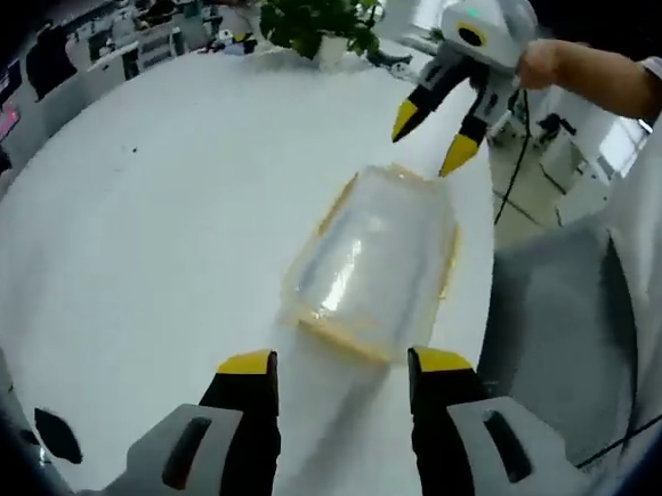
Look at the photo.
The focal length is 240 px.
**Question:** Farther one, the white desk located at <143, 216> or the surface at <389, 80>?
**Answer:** surface at <389, 80>

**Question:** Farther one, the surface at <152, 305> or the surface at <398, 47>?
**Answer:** surface at <398, 47>

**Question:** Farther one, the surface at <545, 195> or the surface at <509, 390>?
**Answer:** surface at <545, 195>

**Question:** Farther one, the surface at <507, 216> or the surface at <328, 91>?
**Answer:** surface at <507, 216>

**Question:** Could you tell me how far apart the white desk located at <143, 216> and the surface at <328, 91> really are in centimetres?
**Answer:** 45.6

